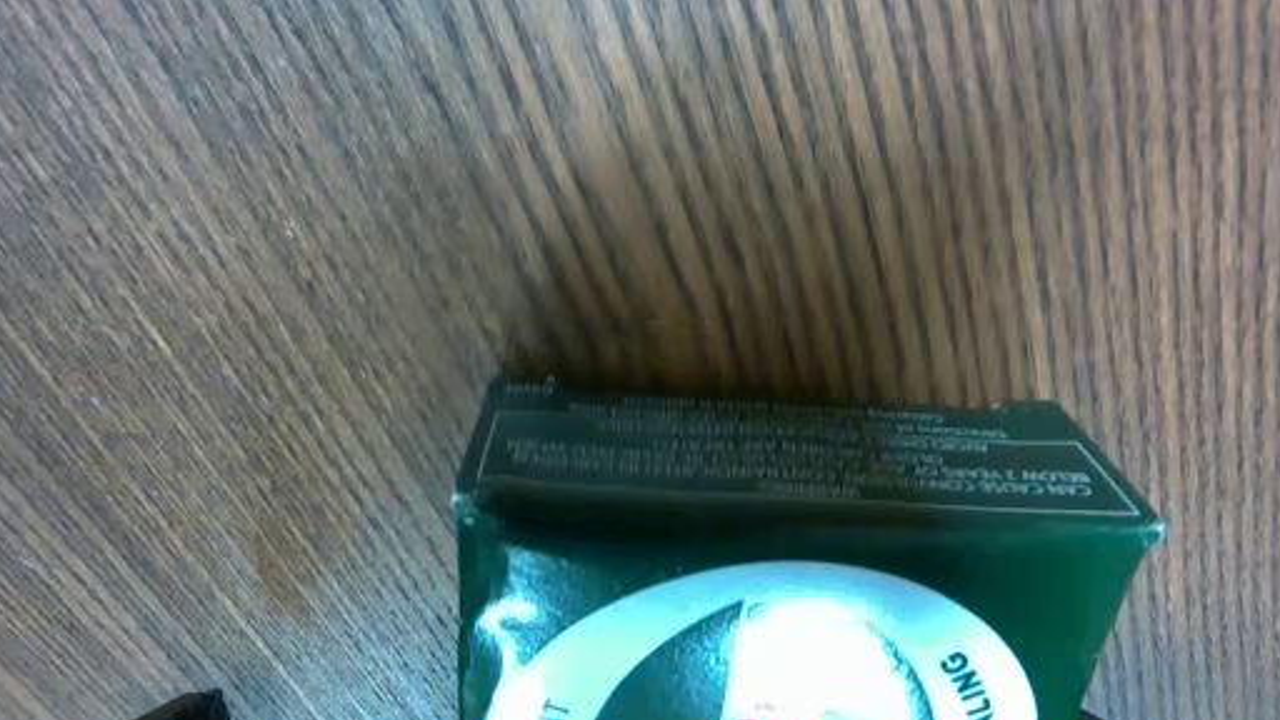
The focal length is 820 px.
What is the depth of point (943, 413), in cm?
8.8
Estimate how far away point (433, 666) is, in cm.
11.0
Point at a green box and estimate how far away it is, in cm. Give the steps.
Pixel: (793, 588)
Endpoints: (463, 637), (1098, 651)
Size in pixels = √((1098 − 463)² + (651 − 637)²) = 635 px
Actual size ≈ 5.8 cm
Depth = focal length × actual size / size in pixels = 820 × 5.8 / 635 = 7.5 cm
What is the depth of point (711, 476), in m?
0.074
